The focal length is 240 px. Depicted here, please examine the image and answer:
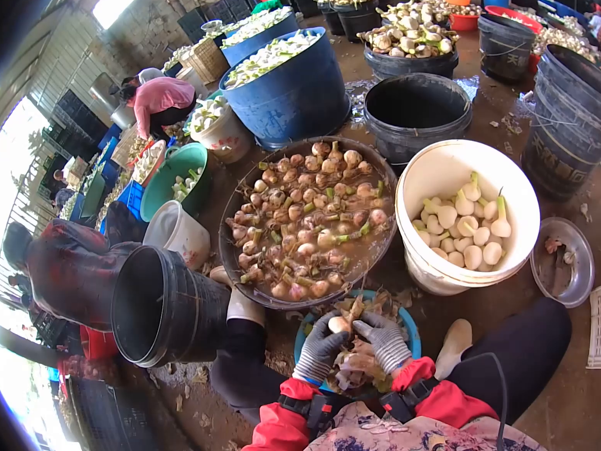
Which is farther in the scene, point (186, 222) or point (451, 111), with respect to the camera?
point (186, 222)

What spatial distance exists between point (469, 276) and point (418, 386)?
0.21 m

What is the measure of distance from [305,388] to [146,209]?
4.855 ft

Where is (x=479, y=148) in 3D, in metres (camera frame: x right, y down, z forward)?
(0.393, -0.181, 0.405)

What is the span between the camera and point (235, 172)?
146.8 cm

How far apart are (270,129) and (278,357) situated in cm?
95.3

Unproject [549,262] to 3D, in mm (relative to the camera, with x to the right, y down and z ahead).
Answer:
(888, 129, 498)

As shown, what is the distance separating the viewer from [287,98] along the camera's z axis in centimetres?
88.0

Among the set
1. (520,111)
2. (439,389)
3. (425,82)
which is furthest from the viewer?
(520,111)

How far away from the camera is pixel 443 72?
59.4cm

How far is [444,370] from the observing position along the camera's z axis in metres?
0.41

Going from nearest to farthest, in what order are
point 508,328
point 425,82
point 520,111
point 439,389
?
point 439,389
point 508,328
point 425,82
point 520,111

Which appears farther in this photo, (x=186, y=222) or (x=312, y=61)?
(x=186, y=222)

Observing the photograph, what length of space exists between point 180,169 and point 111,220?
0.65m

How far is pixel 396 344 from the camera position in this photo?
14.21 inches

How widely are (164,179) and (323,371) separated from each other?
1588 millimetres

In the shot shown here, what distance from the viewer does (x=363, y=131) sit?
3.425 ft

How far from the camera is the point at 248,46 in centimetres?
119.6

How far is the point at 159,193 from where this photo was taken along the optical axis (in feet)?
4.76

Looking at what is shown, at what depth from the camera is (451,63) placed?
56.9cm

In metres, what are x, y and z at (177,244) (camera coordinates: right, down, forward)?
(-0.522, 0.076, 0.910)

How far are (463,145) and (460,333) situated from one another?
0.51m

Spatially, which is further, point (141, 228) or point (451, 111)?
point (141, 228)
